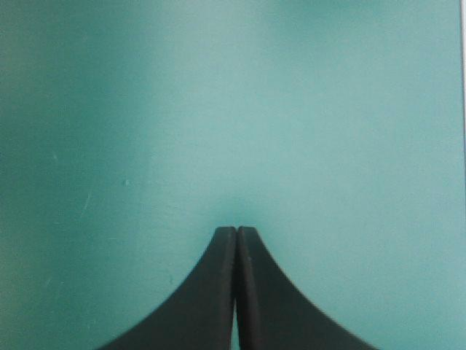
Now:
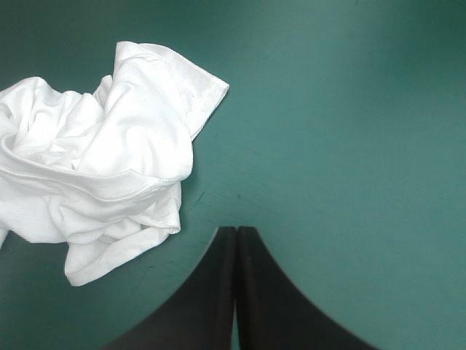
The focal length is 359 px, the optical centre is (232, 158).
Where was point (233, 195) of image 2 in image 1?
[119, 184]
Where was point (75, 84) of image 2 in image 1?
out of view
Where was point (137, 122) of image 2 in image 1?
out of view
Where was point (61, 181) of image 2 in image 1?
out of view
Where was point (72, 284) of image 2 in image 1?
out of view
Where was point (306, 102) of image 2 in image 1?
[160, 71]
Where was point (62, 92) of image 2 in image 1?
out of view
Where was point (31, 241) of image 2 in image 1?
out of view
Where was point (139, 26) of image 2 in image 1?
out of view
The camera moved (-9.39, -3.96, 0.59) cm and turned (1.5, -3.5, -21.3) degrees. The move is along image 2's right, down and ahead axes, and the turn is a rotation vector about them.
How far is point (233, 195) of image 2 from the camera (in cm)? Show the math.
Match in image 1: (119, 184)
Lens distortion: small
Corrected for the turn = (119, 184) rotated by (-1.5, 3.5, 21.3) degrees = (139, 155)
Disparity in x = 139 - 233 = -94 px
Pixels from centre = 139 - 232 = -93 px
Depth = (focal length * move right - pixels from centre * move ahead) / disparity = (359 * (-9.39) - (-93) * 0.59) / (-94) = (-3371.01 - (-54.87)) / (-94) = -3316.14 / (-94) = 35.3 cm
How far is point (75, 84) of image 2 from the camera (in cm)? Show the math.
Match in image 1: out of view, so can't triangulate
Depth ~ 37.7 cm
